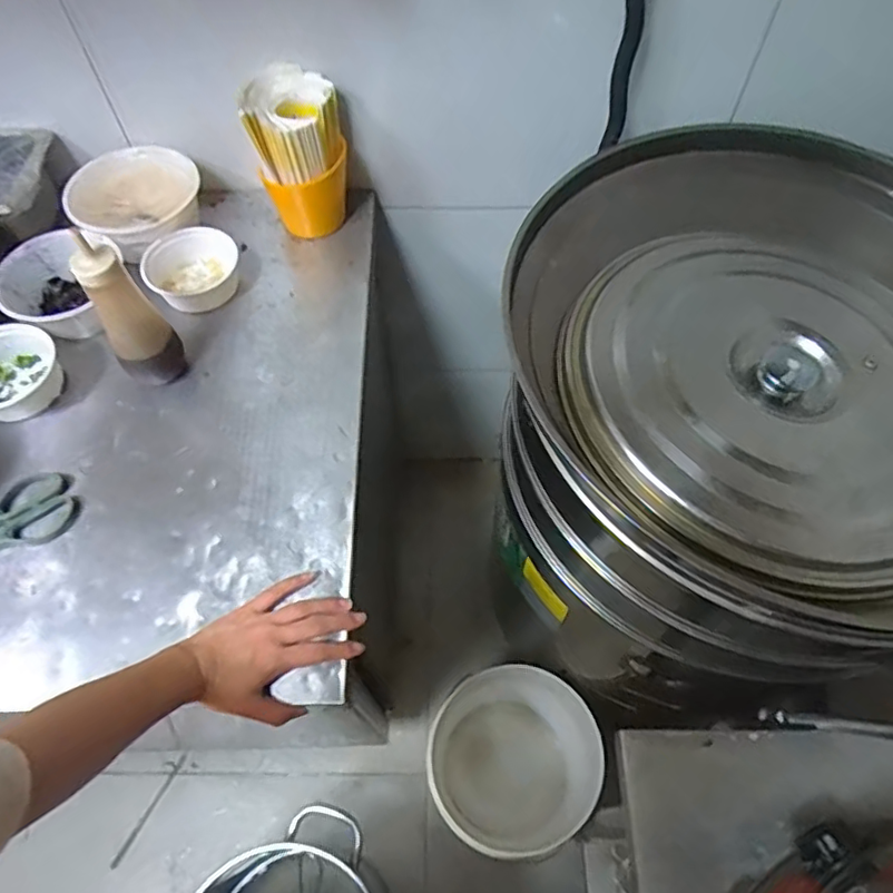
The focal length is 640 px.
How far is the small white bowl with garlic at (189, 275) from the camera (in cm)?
84.3
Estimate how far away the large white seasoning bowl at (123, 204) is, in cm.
88.5
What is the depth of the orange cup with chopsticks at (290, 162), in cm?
85.4
